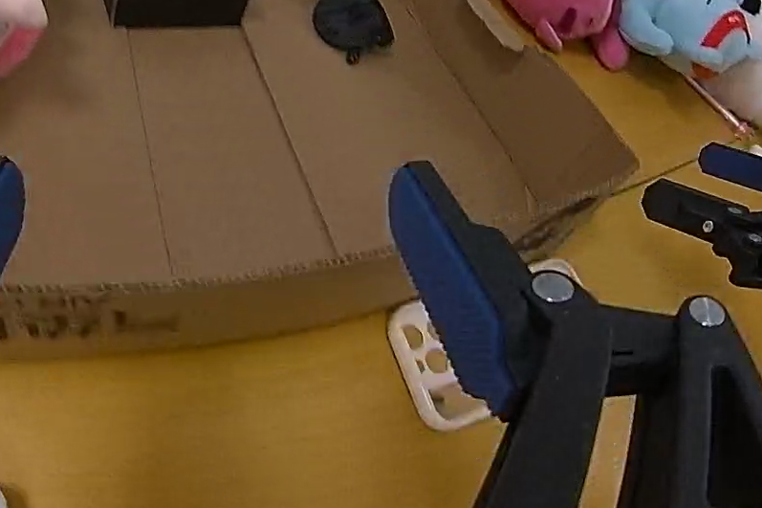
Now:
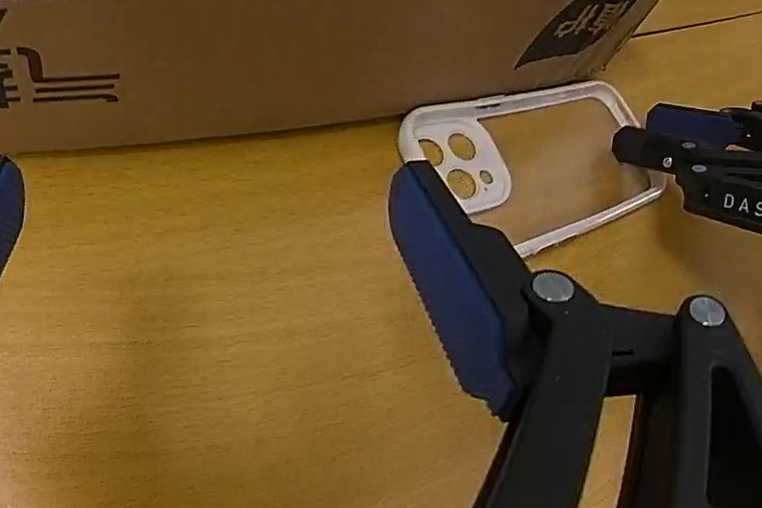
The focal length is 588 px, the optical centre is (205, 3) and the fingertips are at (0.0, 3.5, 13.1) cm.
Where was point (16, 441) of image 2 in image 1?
out of view
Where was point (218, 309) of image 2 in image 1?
[232, 473]
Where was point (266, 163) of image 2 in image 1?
[272, 357]
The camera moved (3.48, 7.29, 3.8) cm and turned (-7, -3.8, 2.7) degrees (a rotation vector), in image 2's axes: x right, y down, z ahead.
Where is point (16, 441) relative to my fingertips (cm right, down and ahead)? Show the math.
Same point in image 1: out of view, so can't triangulate
Estimated depth ≈ 13.1 cm
Right of the camera ≈ -5.6 cm
Down from the camera ≈ 12.9 cm
Offset = (right, down, depth) - fingertips = (-5.6, 12.9, 13.1) - (0.0, 3.5, 13.1) = (-5.6, 9.4, 0.0) cm
Between the fingers? no
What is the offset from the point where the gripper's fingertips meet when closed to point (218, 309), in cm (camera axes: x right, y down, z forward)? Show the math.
Same point in image 1: (232, 473)
Lens distortion: too large to triangulate
Estimated depth ≈ 17.4 cm
Right of the camera ≈ 0.4 cm
Down from the camera ≈ 10.0 cm
Offset = (right, down, depth) - fingertips = (0.4, 10.0, 17.4) - (0.0, 3.5, 13.1) = (0.4, 6.5, 4.3) cm
Between the fingers? no
